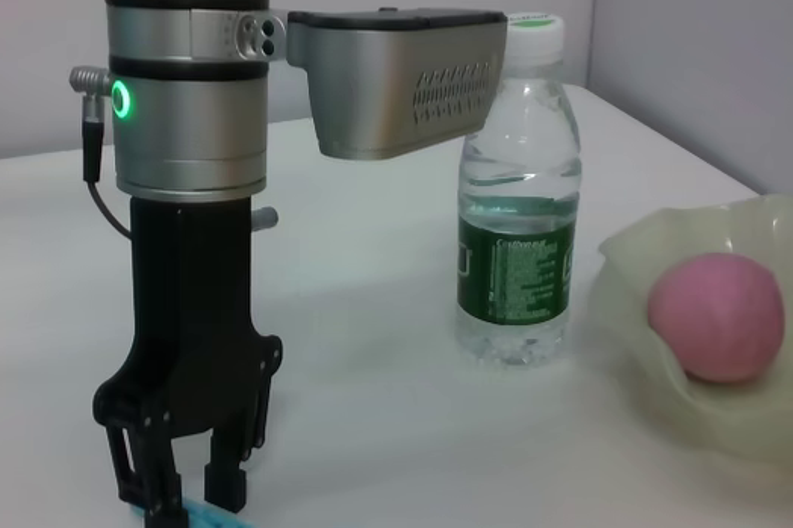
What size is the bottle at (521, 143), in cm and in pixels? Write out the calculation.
True span ≈ 18.1 cm
Edge pixels: (506, 364), (531, 17)
Span in pixels = sqrt((531 - 506)^2 + (364 - 17)^2) = 348 px
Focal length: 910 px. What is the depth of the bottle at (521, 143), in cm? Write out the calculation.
Depth = focal length * true span / span in pixels = 910 * 18.1 / 348 = 47.3 cm
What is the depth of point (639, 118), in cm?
83.6
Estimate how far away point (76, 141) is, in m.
0.83
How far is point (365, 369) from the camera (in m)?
0.51
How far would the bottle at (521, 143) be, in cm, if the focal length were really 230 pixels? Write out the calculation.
Depth = focal length * true span / span in pixels = 230 * 18.1 / 348 = 12.0 cm
